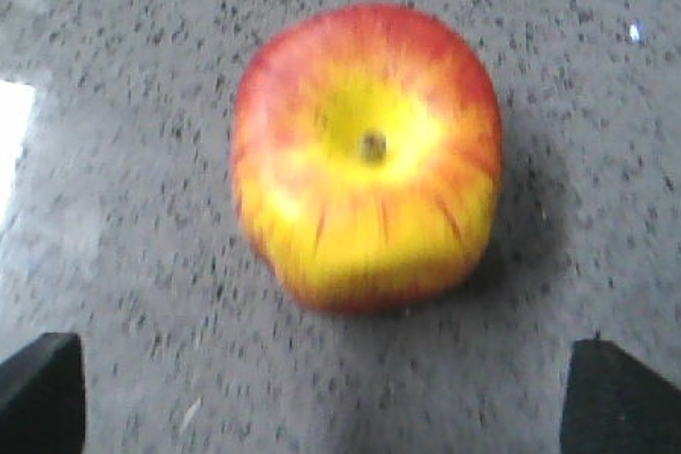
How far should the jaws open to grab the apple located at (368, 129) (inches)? 2.4
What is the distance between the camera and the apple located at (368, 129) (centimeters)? 16.4
